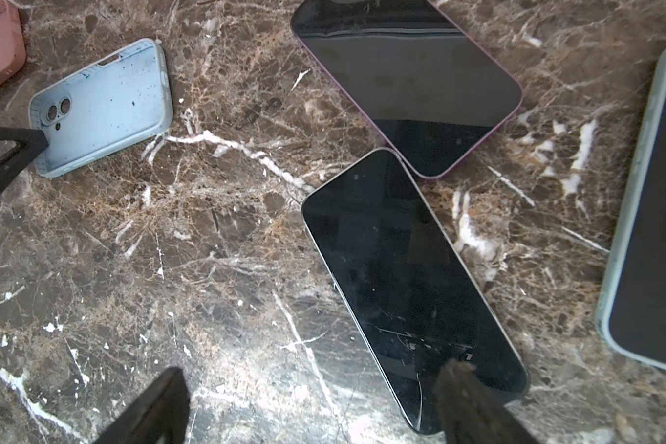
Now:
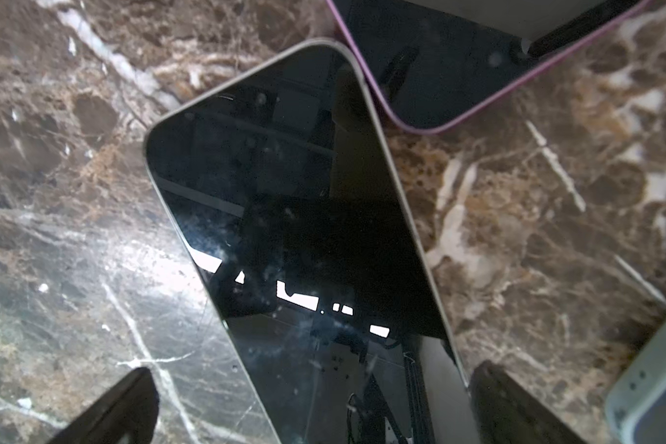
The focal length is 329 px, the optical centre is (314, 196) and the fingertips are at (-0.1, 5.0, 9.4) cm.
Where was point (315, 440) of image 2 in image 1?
[409, 378]
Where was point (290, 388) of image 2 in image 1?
[388, 339]
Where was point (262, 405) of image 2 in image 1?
[374, 358]
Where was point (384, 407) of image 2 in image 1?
[450, 343]
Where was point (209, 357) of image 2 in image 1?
[336, 333]
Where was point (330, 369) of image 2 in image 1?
[412, 321]
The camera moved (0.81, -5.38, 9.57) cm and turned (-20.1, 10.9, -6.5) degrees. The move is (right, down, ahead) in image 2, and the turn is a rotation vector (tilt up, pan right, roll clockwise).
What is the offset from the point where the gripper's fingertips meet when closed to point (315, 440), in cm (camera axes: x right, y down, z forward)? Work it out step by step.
In image 1: (409, 378)
Lens distortion: small
Without the rotation = (409, 378) rotated by (20.1, -10.9, 6.5) degrees = (325, 249)
Shift in y = 249 − 440 = -191 px
Pixels from centre = 249 − 196 = 53 px
Depth = (focal length × move down − pixels from centre × move ahead) / shift = (329 × (-5.38) − 53 × 9.57) / (-191) = (-1770.02 − 507.21) / (-191) = -2277.23 / (-191) = 11.9 cm
Right of the camera ≈ 0.0 cm
Down from the camera ≈ 8.3 cm
Offset = (right, down, depth) − fingertips = (0.0, 8.3, 11.9) − (-0.1, 5.0, 9.4) = (0.1, 3.3, 2.5) cm
Between the fingers? no
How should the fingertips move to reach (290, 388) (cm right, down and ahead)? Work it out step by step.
In image 1: (388, 339)
Lens distortion: small
Without the rotation = (388, 339) rotated by (20.1, -10.9, 6.5) degrees = (312, 217)
Shift in y = 217 − 388 = -171 px
Pixels from centre = 217 − 196 = 21 px
Depth = (focal length × move down − pixels from centre × move ahead) / shift = (329 × (-5.38) − 21 × 9.57) / (-171) = (-1770.02 − 200.97) / (-171) = -1970.99 / (-171) = 11.5 cm
Right of the camera ≈ -0.8 cm
Down from the camera ≈ 6.3 cm
Offset = (right, down, depth) − fingertips = (-0.8, 6.3, 11.5) − (-0.1, 5.0, 9.4) = (-0.7, 1.3, 2.1) cm
Between the fingers? no
